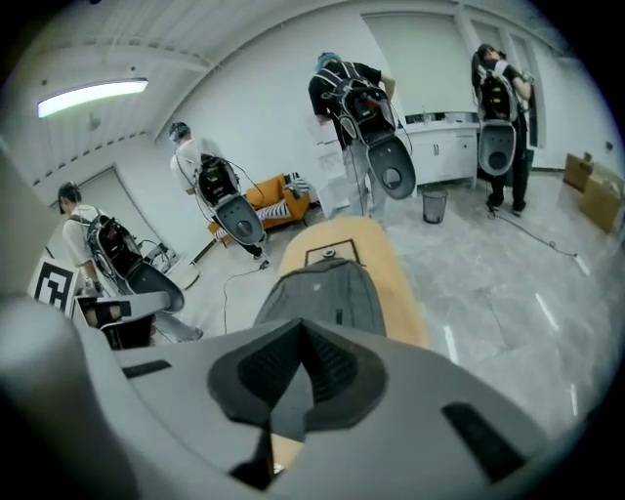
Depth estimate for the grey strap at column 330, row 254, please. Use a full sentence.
From the lens, the grey strap at column 330, row 254 is about 54.8 cm away.
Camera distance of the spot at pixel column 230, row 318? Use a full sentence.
The spot at pixel column 230, row 318 appears at a camera distance of 105.3 cm.
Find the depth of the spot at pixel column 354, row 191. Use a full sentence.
From the viewpoint of this photo, the spot at pixel column 354, row 191 is 108.8 cm away.
